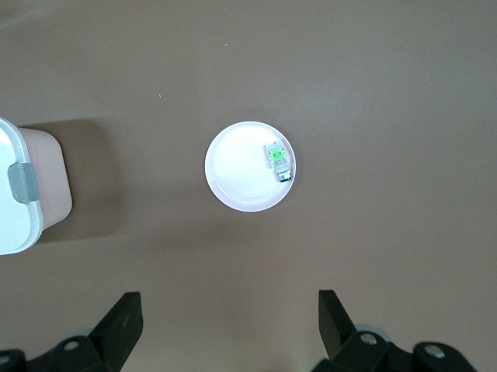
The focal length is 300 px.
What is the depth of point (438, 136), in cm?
60.0
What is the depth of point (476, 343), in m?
0.665
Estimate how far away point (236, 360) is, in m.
0.696
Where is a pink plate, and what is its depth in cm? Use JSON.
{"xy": [233, 170], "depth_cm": 62.3}
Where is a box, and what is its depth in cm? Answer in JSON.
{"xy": [24, 194], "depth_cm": 48.7}
